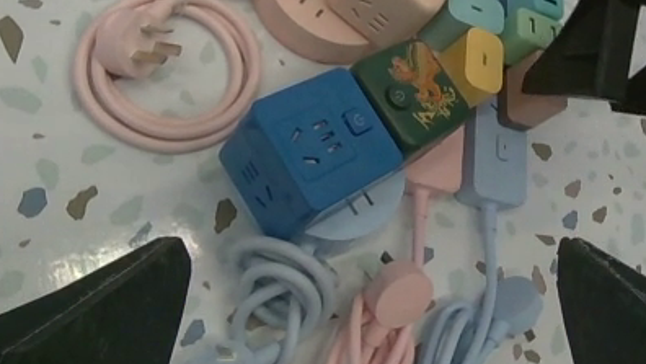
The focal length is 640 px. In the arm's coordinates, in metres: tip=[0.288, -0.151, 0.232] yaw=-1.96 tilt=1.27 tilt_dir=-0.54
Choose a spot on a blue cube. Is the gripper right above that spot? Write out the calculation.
Blue cube: pixel (309, 146)
Spot straight below the gripper: (194, 332)
Error right in the image ≈ 0.025 m
Error up in the image ≈ 0.075 m
Image right, in the arm's axes = (cos(yaw), sin(yaw)) = (cos(-1.96), sin(-1.96)) = (-0.379, -0.925)
Image up, in the arm's axes = (-sin(yaw), cos(yaw)) = (0.925, -0.379)
Move = error right × image right + error up × image up = 0.025 × (-0.379, -0.925) + 0.075 × (0.925, -0.379) = (0.060, -0.052) m
Target = tip + move = (0.288, -0.151) + (0.060, -0.052) = (0.348, -0.203) m
Distance to move = √(0.060² + (-0.052)²) = 0.079 m
Lined up (within 0.02 m)? 0.079 ≥ 0.02, so no
